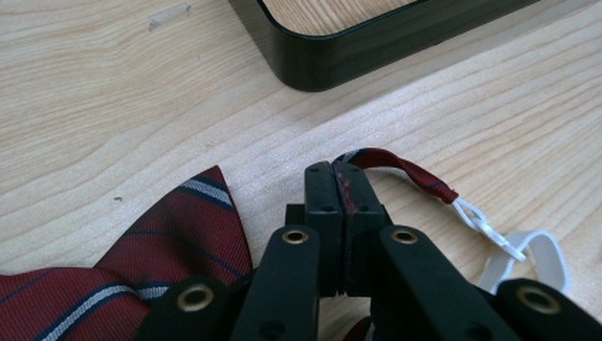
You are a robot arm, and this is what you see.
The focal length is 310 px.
depth to point (24, 83) = 13 cm
the white plastic clasp at (490, 228) to point (173, 118) straight line = 13 cm
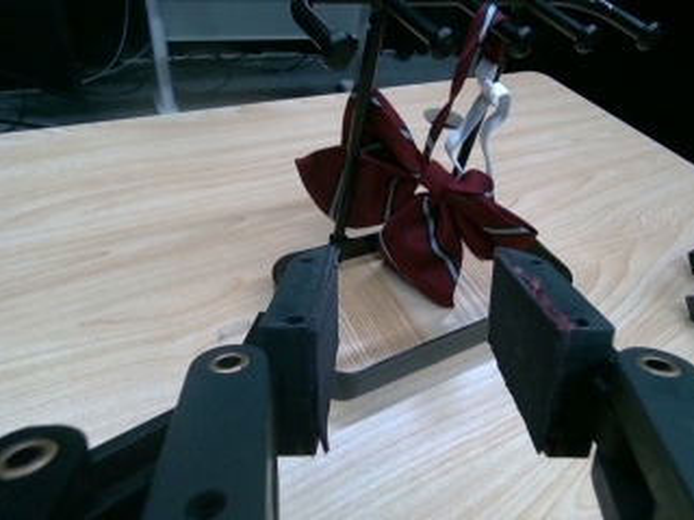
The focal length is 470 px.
depth to the rack at (358, 131) = 26 cm
point (497, 458) to the rack at (358, 131) straight line = 20 cm
